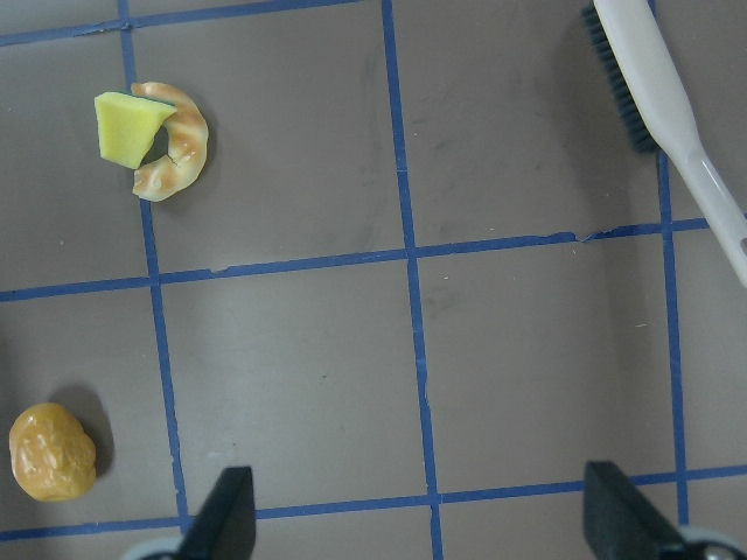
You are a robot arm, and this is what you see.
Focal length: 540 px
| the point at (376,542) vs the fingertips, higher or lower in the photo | lower |
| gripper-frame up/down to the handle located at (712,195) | up by 101 mm |
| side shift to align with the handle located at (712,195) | right by 261 mm |
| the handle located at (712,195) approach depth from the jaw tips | 287 mm |
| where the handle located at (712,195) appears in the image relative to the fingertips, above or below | above |
